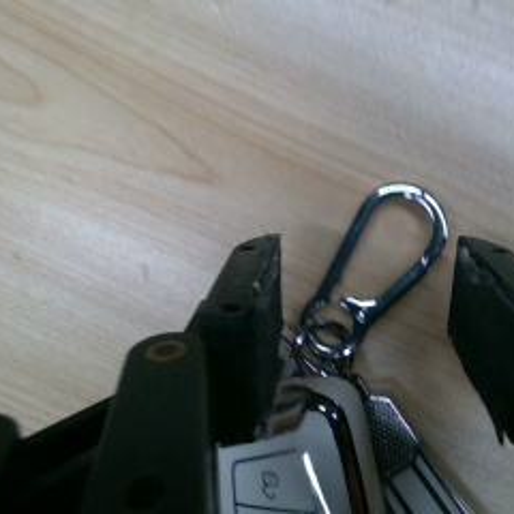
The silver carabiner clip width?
0.019 m
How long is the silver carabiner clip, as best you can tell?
0.047 m
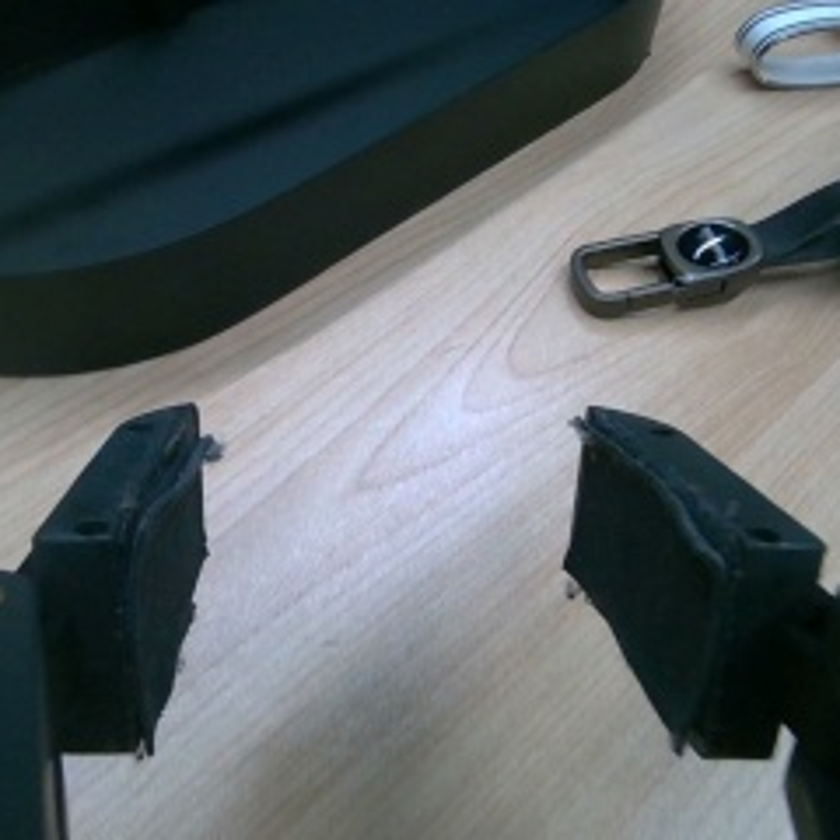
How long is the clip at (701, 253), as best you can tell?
0.042 m
